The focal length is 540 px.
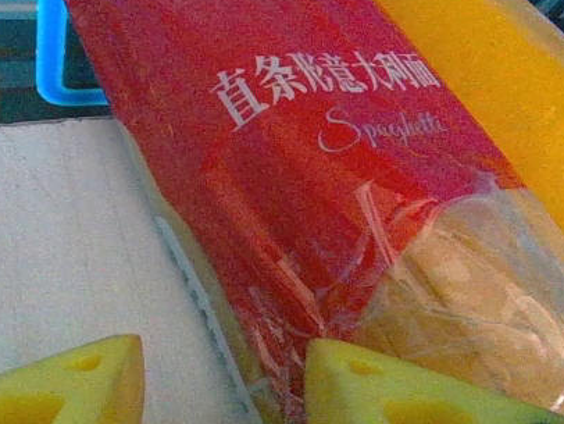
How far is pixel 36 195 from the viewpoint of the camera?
0.11 metres

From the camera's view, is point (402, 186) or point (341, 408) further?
point (402, 186)

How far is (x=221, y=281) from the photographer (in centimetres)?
10.9

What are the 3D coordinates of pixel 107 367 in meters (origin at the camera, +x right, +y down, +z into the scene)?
(-0.025, 0.022, 0.076)

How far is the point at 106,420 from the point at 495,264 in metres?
0.07

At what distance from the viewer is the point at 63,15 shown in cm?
30.0

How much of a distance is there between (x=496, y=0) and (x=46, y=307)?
14.6 cm

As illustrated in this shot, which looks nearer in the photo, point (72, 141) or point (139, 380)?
point (139, 380)

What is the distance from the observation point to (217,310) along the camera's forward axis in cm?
11.0

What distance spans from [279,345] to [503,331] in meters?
0.04

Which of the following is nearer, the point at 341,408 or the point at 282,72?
the point at 341,408

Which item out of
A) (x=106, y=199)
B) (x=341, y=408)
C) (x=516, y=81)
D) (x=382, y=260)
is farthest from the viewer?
(x=516, y=81)

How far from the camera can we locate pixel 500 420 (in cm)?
6.8

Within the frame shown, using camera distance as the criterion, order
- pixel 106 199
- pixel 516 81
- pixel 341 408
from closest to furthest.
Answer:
1. pixel 341 408
2. pixel 106 199
3. pixel 516 81

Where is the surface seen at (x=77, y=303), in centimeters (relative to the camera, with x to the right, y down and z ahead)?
(-4.0, 1.8, 10.4)

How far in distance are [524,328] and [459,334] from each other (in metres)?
0.01

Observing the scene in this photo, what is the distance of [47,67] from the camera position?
12.95 inches

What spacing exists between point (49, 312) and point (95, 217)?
2.3cm

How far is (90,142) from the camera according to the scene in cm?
12.3

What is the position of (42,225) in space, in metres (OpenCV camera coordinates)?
(-0.050, 0.003, 0.109)

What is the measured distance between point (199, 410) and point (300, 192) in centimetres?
4.5

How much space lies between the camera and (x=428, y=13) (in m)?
0.16

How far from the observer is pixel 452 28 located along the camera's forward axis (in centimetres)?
15.5
